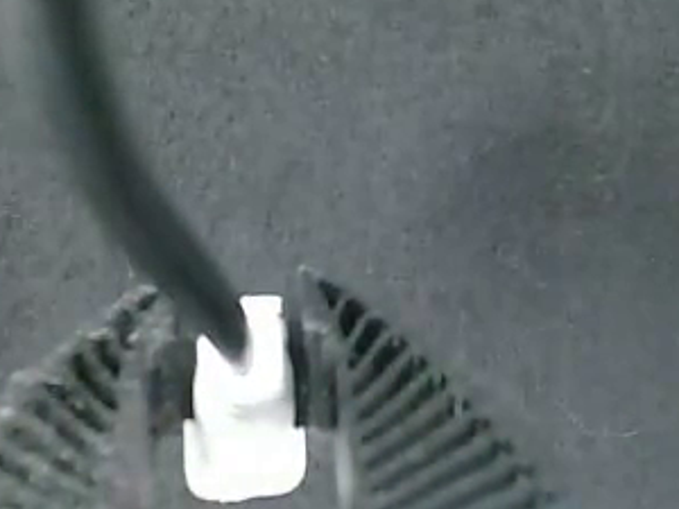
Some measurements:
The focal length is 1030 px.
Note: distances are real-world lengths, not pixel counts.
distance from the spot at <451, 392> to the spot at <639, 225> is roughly 11.5 centimeters
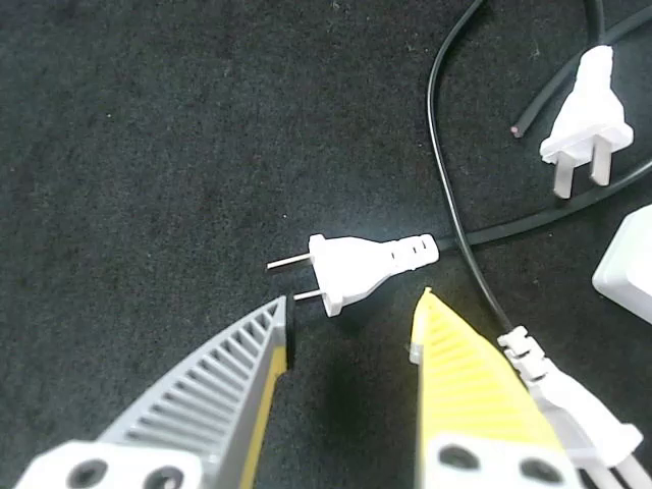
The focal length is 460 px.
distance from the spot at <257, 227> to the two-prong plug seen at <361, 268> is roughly 3.9 centimeters
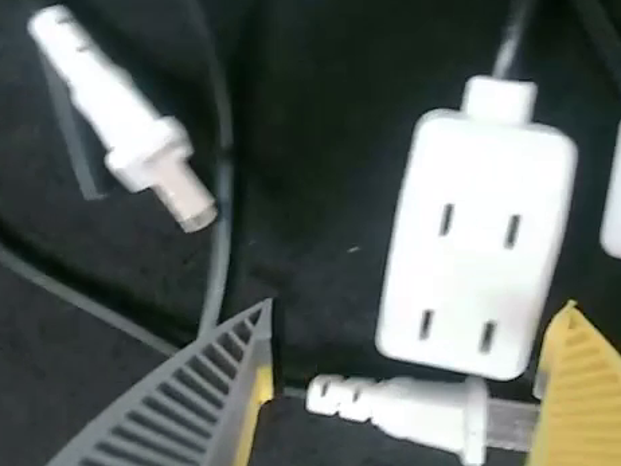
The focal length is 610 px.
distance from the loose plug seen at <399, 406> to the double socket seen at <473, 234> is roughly 4.2 centimeters
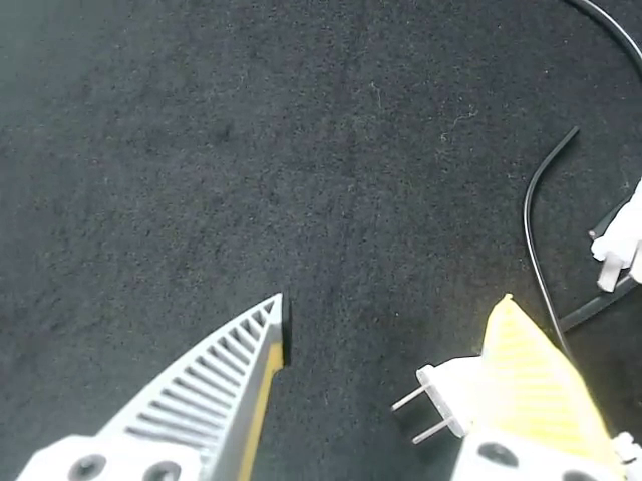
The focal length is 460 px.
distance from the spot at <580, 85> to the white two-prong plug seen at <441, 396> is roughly 15.3 centimeters
